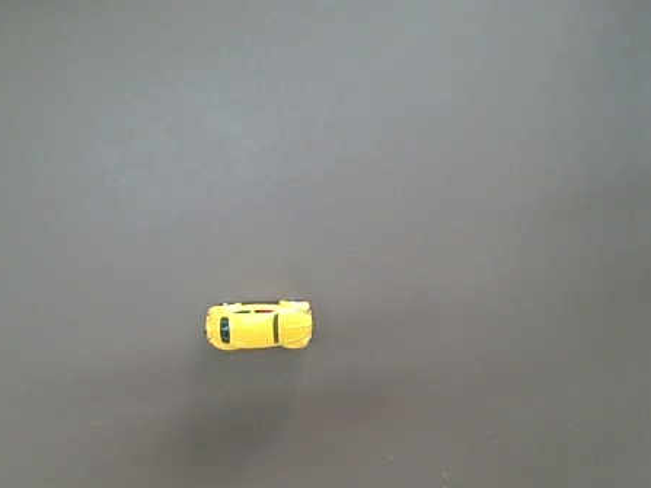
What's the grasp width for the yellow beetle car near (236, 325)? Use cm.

4.3 centimetres

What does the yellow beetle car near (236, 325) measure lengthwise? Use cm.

10.4 centimetres

